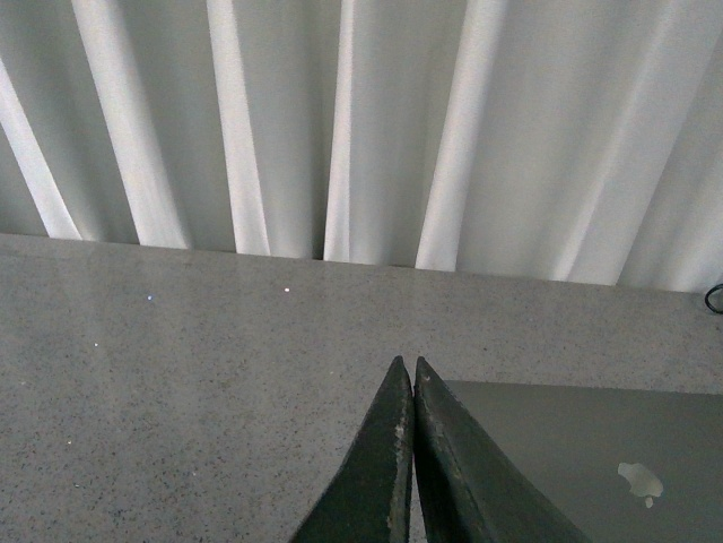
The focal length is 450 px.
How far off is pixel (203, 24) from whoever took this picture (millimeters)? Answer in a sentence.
The depth of pixel (203, 24) is 506 millimeters.
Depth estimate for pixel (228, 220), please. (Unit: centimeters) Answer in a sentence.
The camera sees pixel (228, 220) at a depth of 66.6 centimeters.
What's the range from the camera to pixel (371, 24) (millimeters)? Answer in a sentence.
Relative to the camera, pixel (371, 24) sits at a depth of 463 millimeters.
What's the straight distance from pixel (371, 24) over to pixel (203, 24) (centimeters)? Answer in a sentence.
The 3D distance between pixel (371, 24) and pixel (203, 24) comes to 19.5 centimeters.
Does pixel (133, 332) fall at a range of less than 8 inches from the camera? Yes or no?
no
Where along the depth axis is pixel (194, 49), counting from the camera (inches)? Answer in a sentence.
The camera sees pixel (194, 49) at a depth of 20.8 inches.
